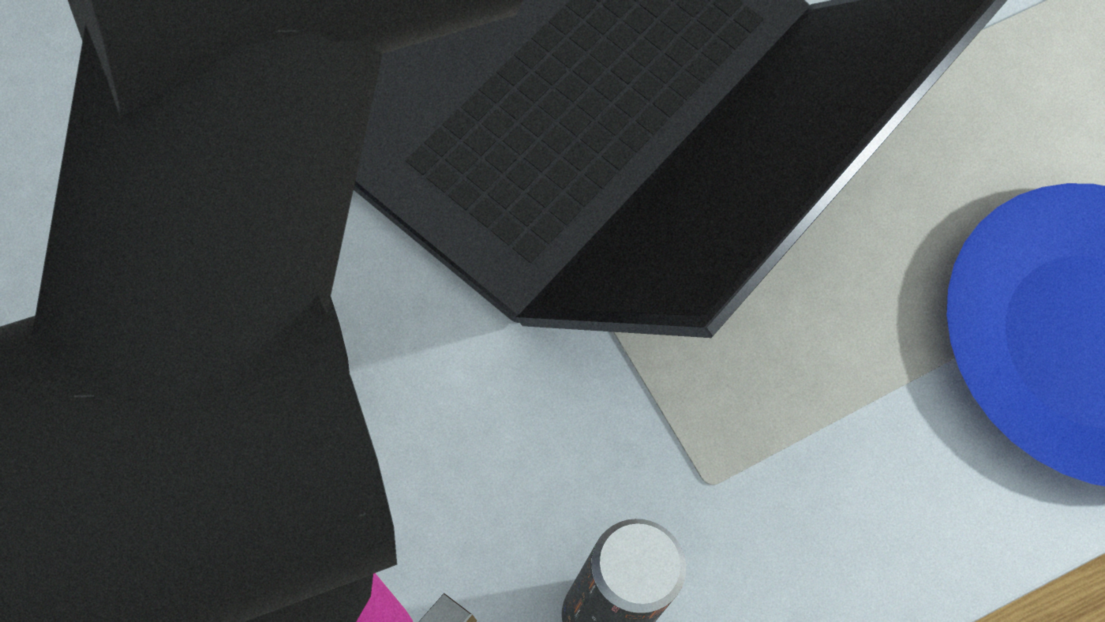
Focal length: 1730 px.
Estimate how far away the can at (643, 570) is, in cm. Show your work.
Actual size ≈ 5.9 cm
Edge pixels: (580, 570), (685, 570)
Apparent size = 685 − 580 = 105 px
Depth = focal length × actual size / apparent size = 1730 × 5.9 / 105 = 97.2 cm
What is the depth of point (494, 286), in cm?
113.8
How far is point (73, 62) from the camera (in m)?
1.175
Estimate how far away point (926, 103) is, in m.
1.247
